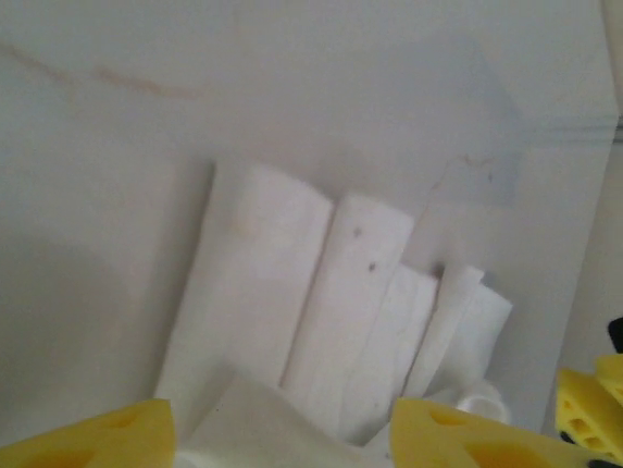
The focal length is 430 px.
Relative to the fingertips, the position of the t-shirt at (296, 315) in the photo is higher.
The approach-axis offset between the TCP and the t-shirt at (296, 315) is 6 cm.
